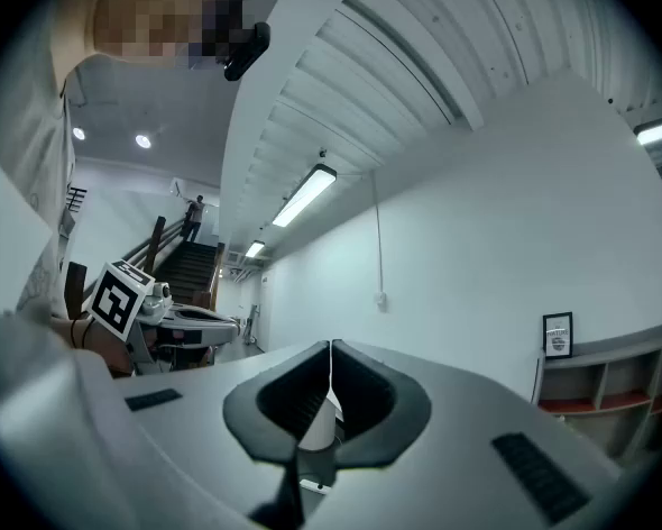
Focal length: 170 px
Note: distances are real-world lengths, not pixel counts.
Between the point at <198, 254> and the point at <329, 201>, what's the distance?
4.371 meters
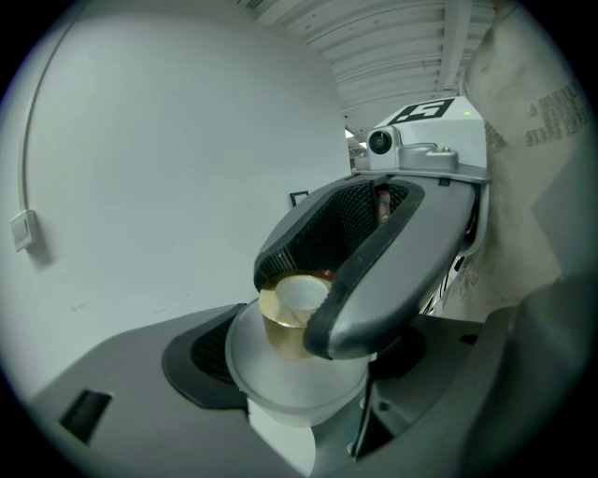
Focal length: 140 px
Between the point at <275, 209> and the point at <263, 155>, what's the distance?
0.254 meters
